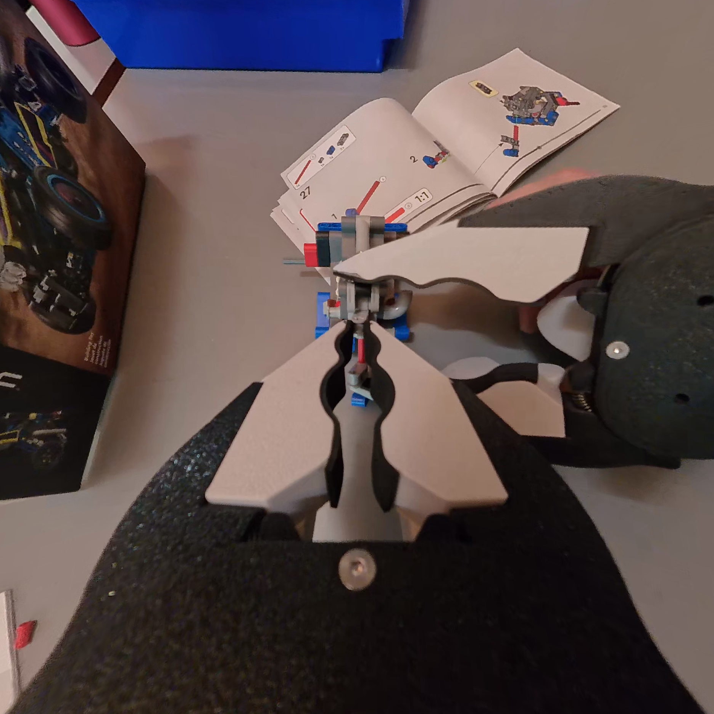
Question: How far is the spot at (195, 266) from me, looking through this camera? Answer in a sentence.
Answer: The depth of the spot at (195, 266) is 23.0 centimeters.

Question: The spot at (297, 193) — depth? Answer in a sentence.
Answer: From where the picture was taken, the spot at (297, 193) is about 23.5 centimeters away.

Question: What is the true 3D distance from the spot at (614, 350) to the spot at (114, 88)? Answer in a sentence.
Answer: Going straight from the spot at (614, 350) to the spot at (114, 88) covers 47.0 centimeters.

Question: I'd like the distance from the camera to the spot at (114, 88). Answer in a sentence.
Answer: Measured from the camera, the spot at (114, 88) is 31.0 centimeters away.

